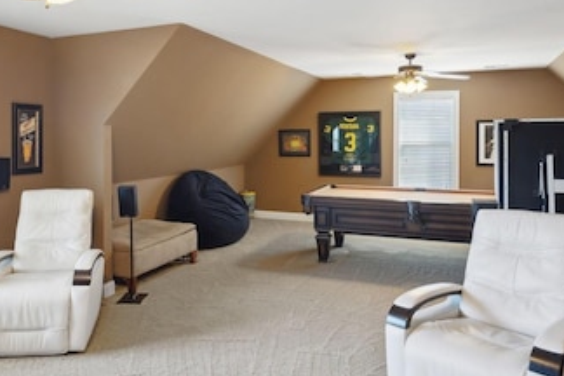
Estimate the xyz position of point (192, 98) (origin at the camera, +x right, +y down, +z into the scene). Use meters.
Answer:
(-1.02, -1.02, 5.52)

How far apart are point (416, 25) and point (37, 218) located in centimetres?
366

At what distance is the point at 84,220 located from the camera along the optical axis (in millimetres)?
3999

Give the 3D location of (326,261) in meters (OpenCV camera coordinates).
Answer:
(0.49, 0.85, 6.05)

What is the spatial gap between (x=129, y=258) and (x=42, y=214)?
3.55ft

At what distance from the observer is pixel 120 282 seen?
5.08m

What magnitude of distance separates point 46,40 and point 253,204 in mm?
4765

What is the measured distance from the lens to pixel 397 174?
8.14 metres

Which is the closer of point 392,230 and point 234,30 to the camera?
point 234,30

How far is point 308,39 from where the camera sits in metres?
5.02

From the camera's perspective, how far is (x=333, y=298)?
478 centimetres

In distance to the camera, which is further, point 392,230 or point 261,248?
point 261,248

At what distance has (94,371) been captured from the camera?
322 centimetres

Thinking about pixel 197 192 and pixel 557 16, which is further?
pixel 197 192

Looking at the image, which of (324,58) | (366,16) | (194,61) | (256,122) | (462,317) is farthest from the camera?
(256,122)

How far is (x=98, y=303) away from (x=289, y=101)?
5.04 meters

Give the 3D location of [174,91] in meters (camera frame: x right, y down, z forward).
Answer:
(-1.13, -1.02, 5.11)

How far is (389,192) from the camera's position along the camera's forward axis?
6269 mm

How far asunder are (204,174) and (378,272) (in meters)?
2.86

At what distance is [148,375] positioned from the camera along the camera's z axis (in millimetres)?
3210

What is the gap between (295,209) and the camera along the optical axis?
8.79 metres

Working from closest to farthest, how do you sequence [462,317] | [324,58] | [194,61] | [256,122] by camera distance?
[462,317] < [194,61] < [324,58] < [256,122]

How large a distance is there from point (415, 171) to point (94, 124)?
16.9ft
